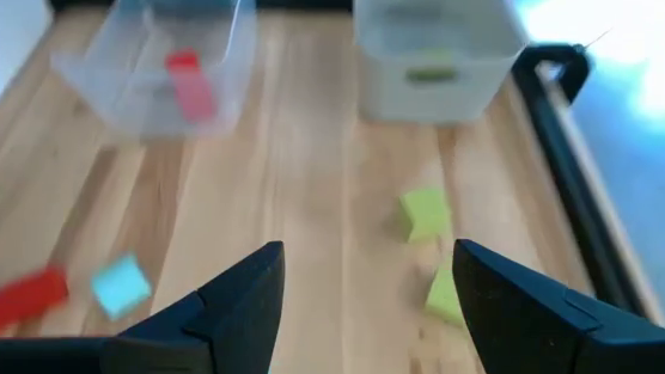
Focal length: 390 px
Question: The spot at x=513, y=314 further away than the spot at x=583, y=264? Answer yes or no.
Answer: no

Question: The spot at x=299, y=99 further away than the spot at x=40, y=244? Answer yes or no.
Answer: yes

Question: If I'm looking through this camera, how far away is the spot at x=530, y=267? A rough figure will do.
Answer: around 29 centimetres

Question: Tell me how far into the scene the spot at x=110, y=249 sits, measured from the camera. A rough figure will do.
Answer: around 30 centimetres

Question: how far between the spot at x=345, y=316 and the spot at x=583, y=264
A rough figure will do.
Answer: around 19 centimetres

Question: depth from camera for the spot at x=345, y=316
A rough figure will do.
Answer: around 27 centimetres

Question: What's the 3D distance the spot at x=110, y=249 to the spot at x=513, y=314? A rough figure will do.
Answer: around 30 centimetres

